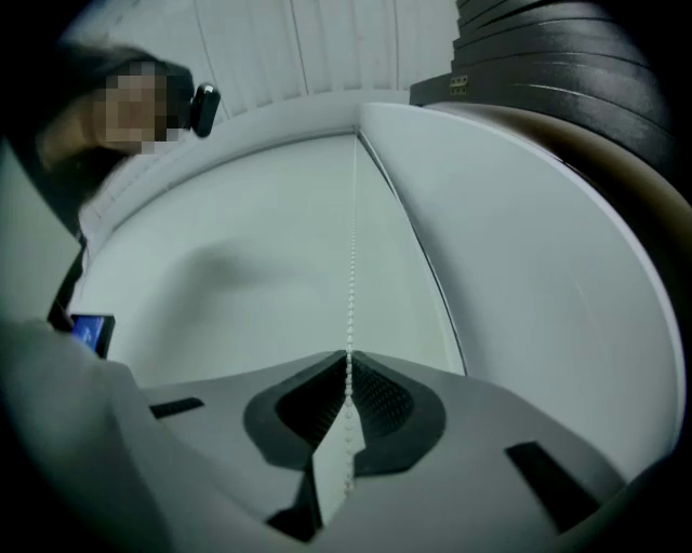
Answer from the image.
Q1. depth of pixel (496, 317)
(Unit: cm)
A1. about 14.9cm

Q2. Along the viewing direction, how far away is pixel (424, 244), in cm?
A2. about 33.2cm

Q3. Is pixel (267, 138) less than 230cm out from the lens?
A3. yes

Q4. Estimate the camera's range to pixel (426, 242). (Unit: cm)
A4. about 32.0cm

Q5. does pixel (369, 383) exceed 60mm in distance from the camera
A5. yes

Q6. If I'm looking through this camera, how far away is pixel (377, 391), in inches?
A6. about 2.9in

